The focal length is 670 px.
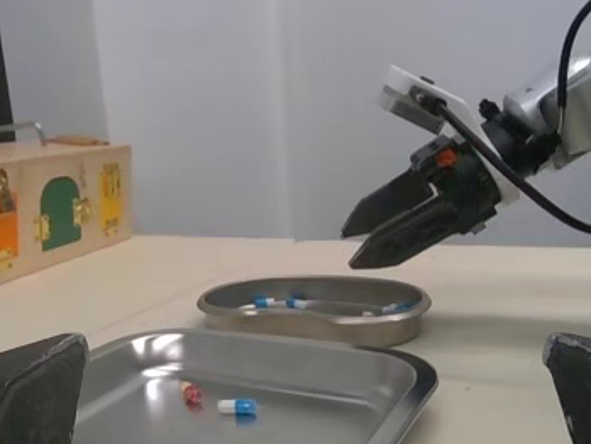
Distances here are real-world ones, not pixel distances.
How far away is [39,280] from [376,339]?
41.8cm

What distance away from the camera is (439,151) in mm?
432

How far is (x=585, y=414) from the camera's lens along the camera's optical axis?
91 mm

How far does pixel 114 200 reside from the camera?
86.9cm

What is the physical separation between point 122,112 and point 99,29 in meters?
0.12

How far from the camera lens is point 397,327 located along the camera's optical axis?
0.44m

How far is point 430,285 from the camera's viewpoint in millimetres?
580

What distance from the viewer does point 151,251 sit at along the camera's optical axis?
81.9 cm

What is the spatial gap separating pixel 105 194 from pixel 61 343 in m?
0.79

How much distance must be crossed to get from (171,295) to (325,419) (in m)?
0.29

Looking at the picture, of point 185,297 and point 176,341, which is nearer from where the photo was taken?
point 176,341

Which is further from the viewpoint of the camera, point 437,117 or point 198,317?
point 198,317

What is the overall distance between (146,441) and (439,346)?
0.20 metres

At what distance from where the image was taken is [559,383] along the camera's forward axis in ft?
0.33

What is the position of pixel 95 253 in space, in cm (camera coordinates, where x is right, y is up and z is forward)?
(-25.2, -4.0, 83.2)

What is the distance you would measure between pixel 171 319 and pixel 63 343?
45.3 centimetres

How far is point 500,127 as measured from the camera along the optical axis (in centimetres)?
44.5

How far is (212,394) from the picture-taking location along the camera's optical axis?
38.4 cm

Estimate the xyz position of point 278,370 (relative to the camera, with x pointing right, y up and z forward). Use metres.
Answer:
(-0.010, -0.088, 0.390)

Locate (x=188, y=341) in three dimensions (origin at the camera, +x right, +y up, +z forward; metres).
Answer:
(-0.069, -0.077, 0.423)
